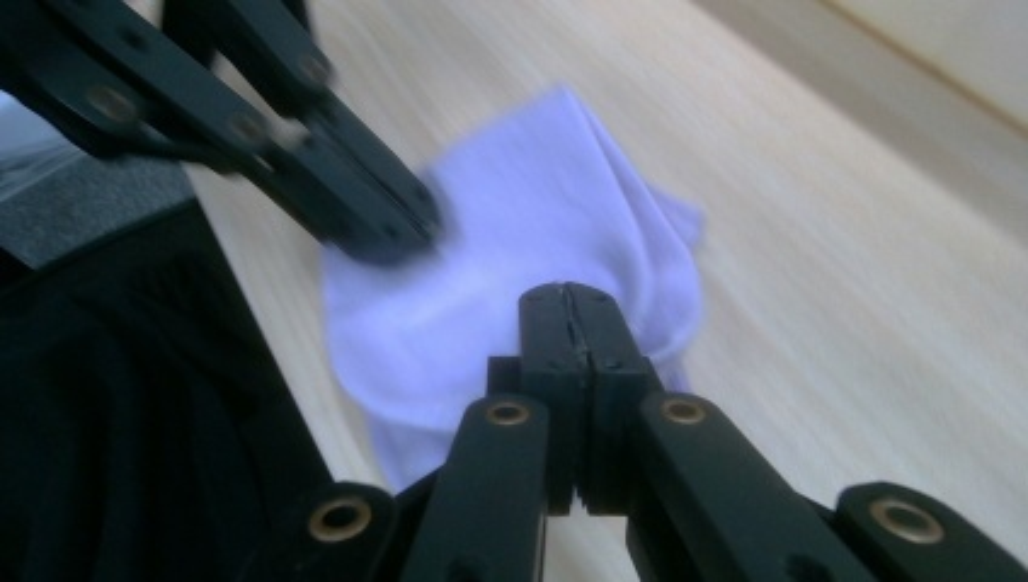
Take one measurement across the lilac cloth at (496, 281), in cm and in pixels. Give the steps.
Physical span ≈ 10.4 cm
Opposite edges: (327, 341), (696, 212)
Span in pixels = sqrt((696 - 327)^2 + (341 - 212)^2) = 391 px
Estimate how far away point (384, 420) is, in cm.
12.3
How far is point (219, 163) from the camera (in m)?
0.108
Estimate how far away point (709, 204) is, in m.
0.150
